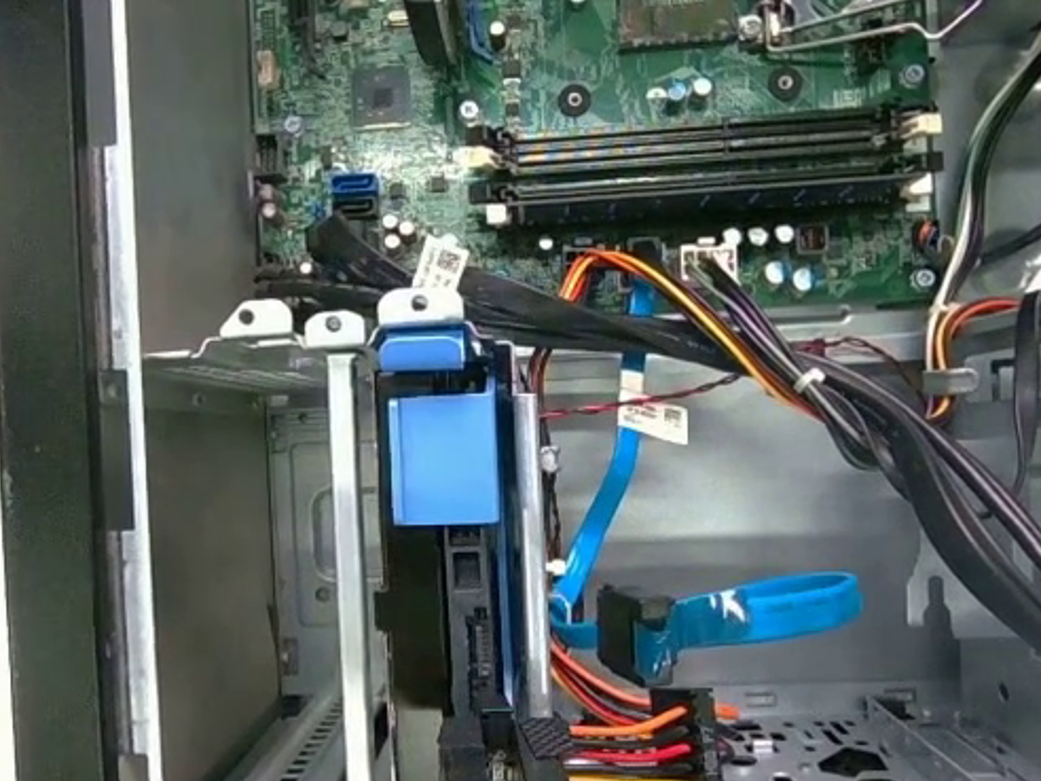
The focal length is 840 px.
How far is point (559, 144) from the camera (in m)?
0.303
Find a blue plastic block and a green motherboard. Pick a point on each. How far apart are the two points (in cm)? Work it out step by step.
Blue plastic block: at (443, 434), depth: about 17.1 cm
Green motherboard: at (599, 22), depth: about 30.7 cm
Difference across the image: about 16.2 cm
Depth difference = 30.7 - 17.1 = 13.6 cm
Straight-line distance = sqrt(difference across the image^2 + depth difference^2) = sqrt(16.2^2 + 13.6^2) = 21.2 cm
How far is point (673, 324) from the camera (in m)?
0.258
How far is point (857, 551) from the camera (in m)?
0.315
